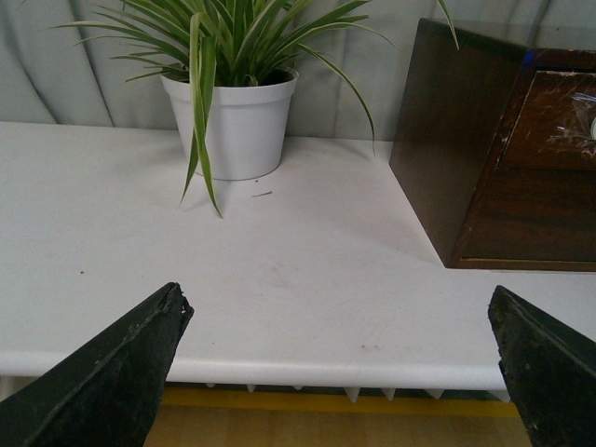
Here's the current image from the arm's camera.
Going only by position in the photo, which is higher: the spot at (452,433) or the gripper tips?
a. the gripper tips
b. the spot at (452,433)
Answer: a
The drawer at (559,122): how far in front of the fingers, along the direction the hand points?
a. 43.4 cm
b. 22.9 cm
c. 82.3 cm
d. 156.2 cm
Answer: b
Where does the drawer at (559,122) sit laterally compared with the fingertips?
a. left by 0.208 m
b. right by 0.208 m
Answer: b
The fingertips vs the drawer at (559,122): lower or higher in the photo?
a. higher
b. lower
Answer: b
